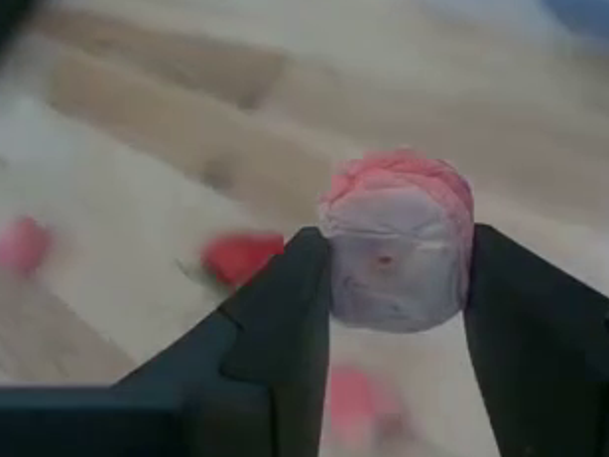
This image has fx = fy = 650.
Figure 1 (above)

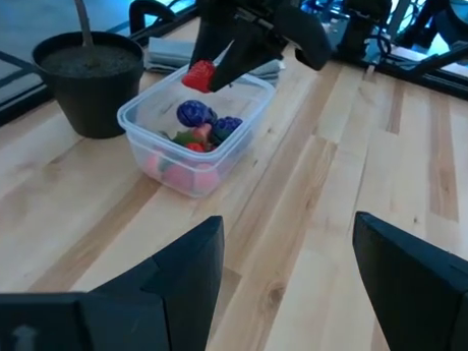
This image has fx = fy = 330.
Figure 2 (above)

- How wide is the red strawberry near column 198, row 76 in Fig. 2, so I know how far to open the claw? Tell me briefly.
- The estimated width of the red strawberry near column 198, row 76 in Fig. 2 is 2.5 cm.
